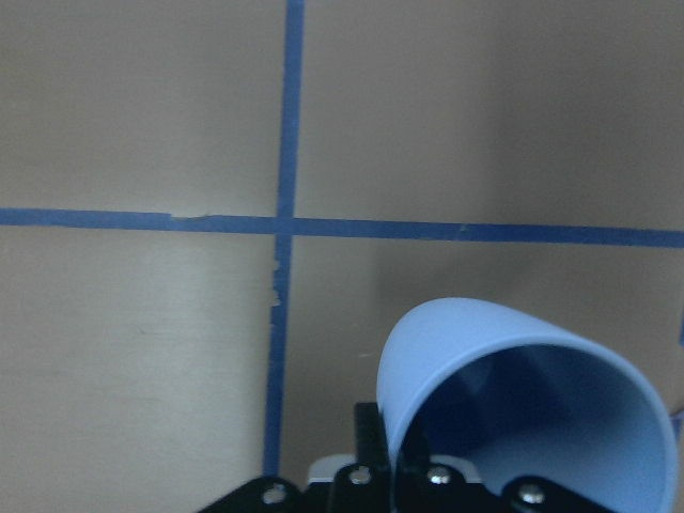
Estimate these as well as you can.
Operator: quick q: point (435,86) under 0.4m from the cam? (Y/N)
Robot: Y
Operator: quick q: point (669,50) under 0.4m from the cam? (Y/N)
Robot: Y
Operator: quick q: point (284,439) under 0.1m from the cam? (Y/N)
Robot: N
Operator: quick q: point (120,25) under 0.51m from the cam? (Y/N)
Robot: Y
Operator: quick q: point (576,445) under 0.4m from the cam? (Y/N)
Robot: Y
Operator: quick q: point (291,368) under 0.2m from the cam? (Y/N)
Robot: N
